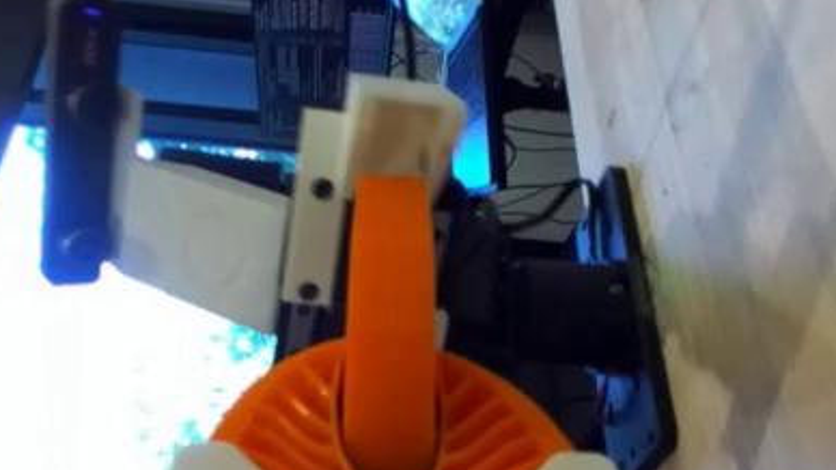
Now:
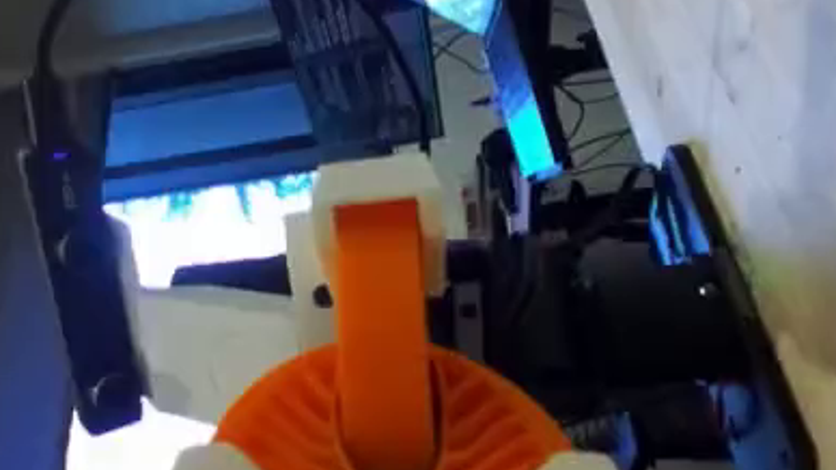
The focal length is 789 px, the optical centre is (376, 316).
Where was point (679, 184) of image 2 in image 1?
[610, 200]
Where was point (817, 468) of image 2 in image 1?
[676, 446]
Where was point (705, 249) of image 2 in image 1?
[621, 256]
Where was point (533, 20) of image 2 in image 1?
[496, 52]
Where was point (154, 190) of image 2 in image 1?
hidden
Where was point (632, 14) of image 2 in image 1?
[601, 49]
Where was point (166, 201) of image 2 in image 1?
hidden
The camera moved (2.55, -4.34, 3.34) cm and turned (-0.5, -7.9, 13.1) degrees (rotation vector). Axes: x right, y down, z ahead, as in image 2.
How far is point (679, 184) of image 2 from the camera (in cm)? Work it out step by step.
Same point in image 1: (610, 200)
Lens distortion: small
Without the rotation = (610, 200) rotated by (0.5, 7.9, -13.1) degrees = (698, 122)
Shift in y = 122 - 184 = -62 px
Pixels from centre = 122 - 316 = -194 px
Depth = (focal length * move down - pixels from centre * move ahead) / shift = (789 * (-4.34) - (-194) * 3.34) / (-62) = (-3424.26 - (-647.96)) / (-62) = -2776.3 / (-62) = 44.8 cm
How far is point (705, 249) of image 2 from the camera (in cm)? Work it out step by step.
Same point in image 1: (621, 256)
Lens distortion: small
Without the rotation = (621, 256) rotated by (0.5, 7.9, -13.1) degrees = (723, 176)
Shift in y = 176 - 249 = -73 px
Pixels from centre = 176 - 316 = -140 px
Depth = (focal length * move down - pixels from centre * move ahead) / shift = (789 * (-4.34) - (-140) * 3.34) / (-73) = (-3424.26 - (-467.6)) / (-73) = -2956.66 / (-73) = 40.5 cm
